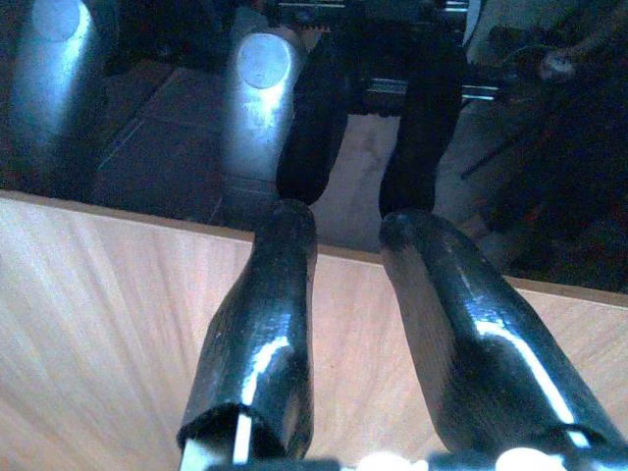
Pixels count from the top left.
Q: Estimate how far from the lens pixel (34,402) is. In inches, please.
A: 14.1 in.
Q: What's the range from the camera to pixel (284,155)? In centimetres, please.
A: 11.2 cm.
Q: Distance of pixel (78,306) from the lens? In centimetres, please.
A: 20.8 cm.
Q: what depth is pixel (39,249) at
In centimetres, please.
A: 16.8 cm.
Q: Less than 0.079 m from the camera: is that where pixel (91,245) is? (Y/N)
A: N.
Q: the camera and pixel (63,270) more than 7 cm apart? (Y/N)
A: Y.
